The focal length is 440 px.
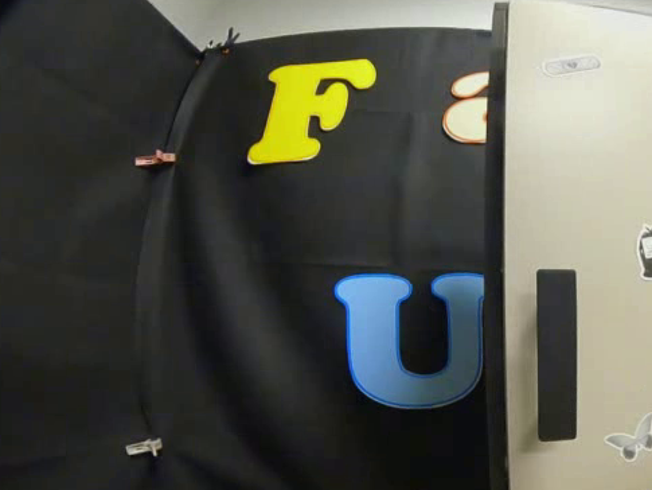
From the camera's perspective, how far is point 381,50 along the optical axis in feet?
2.649

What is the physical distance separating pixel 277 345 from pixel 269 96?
0.541 meters

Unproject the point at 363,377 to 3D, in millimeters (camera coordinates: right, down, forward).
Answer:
(51, 240, 673)

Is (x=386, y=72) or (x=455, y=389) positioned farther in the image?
(x=386, y=72)

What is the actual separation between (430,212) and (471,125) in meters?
0.189

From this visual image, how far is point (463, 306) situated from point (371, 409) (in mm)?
247

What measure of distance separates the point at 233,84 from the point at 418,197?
0.531 m

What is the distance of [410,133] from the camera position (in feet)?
2.411

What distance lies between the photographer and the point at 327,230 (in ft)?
2.449

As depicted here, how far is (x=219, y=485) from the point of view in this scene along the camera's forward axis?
2.387 feet

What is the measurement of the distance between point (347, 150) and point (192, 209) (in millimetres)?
324

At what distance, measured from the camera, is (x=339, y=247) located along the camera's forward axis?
0.734m

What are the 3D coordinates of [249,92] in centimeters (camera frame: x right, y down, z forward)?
(-19.8, -35.8, 87.2)

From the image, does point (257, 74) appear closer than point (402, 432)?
No

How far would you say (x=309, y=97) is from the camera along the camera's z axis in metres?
0.819

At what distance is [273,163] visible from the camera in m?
0.808

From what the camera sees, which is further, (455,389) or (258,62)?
(258,62)

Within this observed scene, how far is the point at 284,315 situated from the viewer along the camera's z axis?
741 millimetres

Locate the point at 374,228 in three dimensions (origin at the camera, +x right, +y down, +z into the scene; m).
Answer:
(0.081, -0.031, 0.722)

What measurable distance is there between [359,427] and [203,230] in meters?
0.487

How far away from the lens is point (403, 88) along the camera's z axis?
766mm
